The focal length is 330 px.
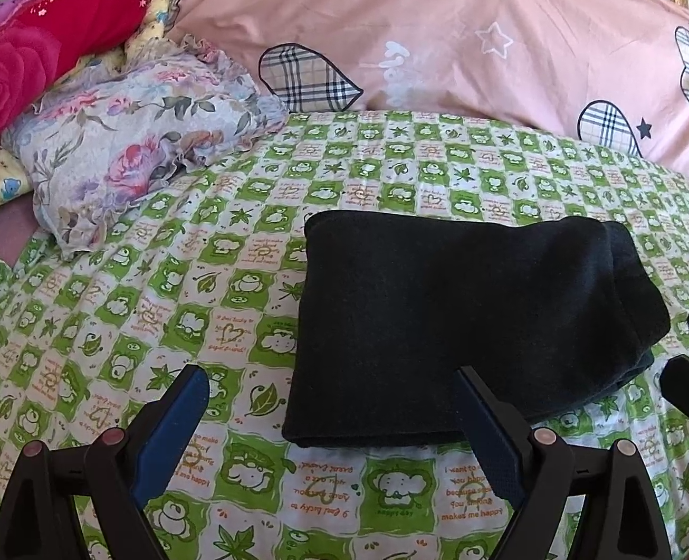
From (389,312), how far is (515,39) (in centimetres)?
48.7

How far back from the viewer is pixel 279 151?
0.416 metres

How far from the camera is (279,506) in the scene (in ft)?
0.442

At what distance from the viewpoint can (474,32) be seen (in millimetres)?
352

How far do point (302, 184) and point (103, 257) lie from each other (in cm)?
23.8

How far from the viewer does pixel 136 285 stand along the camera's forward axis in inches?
9.90

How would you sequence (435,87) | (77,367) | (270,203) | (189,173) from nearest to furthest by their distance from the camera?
(77,367) < (270,203) < (189,173) < (435,87)

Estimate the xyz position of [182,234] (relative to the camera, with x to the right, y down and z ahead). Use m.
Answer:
(-0.164, -0.047, 0.299)

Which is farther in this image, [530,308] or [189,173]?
[189,173]

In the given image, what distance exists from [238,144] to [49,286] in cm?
32.2

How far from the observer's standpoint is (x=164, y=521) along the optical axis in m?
0.119

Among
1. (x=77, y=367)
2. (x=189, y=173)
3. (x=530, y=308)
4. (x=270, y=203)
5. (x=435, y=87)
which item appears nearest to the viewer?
(x=530, y=308)

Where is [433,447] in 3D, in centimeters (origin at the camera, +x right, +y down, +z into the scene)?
(5.1, 9.4, 16.1)

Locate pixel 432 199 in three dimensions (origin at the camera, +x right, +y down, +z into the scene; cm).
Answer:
(9.7, -8.8, 34.1)

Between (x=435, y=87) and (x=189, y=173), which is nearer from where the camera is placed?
(x=189, y=173)

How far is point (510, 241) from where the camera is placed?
0.180 metres

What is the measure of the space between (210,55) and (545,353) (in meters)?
0.631

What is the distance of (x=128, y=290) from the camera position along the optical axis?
24.7 cm

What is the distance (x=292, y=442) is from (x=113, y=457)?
0.102 metres

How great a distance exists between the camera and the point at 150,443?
0.065 meters

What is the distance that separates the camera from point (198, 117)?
394mm

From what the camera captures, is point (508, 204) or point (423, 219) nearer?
point (423, 219)

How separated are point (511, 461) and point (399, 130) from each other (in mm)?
441
